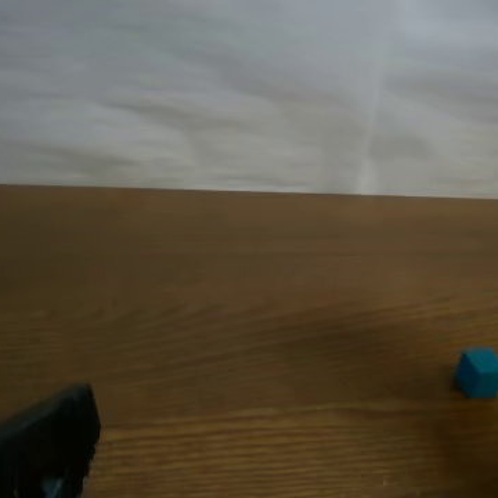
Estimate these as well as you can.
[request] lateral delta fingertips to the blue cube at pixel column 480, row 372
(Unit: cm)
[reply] Right: 12.6 cm.
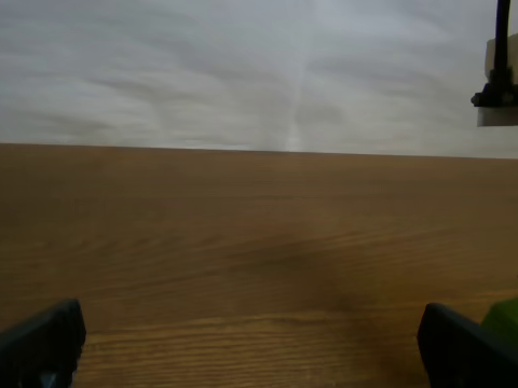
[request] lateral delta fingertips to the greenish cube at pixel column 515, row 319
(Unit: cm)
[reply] Right: 18.4 cm.
